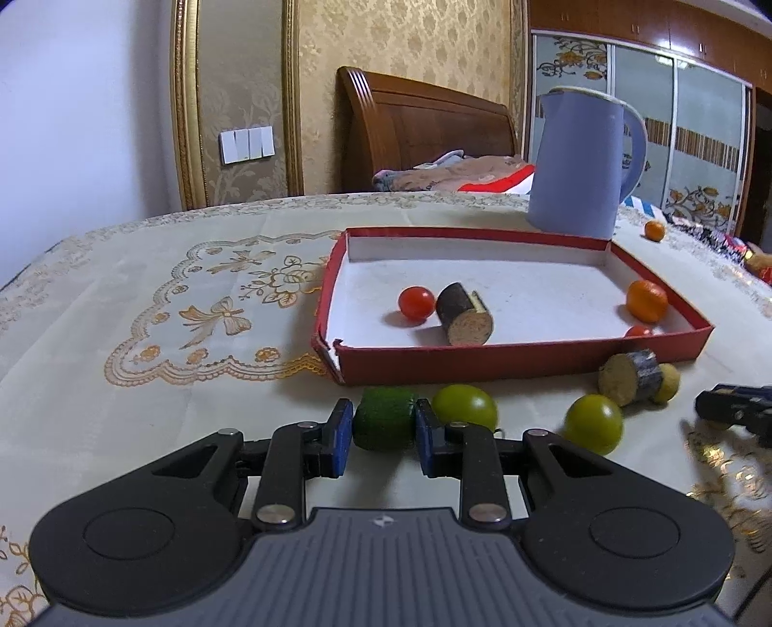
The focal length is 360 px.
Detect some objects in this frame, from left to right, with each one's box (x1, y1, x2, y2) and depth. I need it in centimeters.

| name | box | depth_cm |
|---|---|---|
| white wall switch | [220, 130, 239, 164] | 82.8 |
| white wall switch | [234, 129, 250, 161] | 83.7 |
| white wall switch | [248, 127, 263, 159] | 86.7 |
| white wall switch | [261, 126, 275, 156] | 92.6 |
| red and white tray | [312, 227, 713, 385] | 30.2 |
| wooden bed headboard | [338, 67, 518, 192] | 128.1 |
| red cherry tomato | [398, 286, 435, 321] | 26.4 |
| green ball | [431, 384, 498, 431] | 16.6 |
| dark cylindrical food piece | [436, 282, 493, 346] | 23.0 |
| blue plastic pitcher | [528, 86, 647, 239] | 44.4 |
| green ball | [561, 395, 623, 455] | 15.5 |
| dark cylindrical food piece | [598, 349, 663, 407] | 18.8 |
| red cherry tomato | [624, 325, 653, 337] | 23.0 |
| small orange fruit | [626, 280, 668, 324] | 26.7 |
| small orange fruit | [644, 220, 665, 242] | 51.3 |

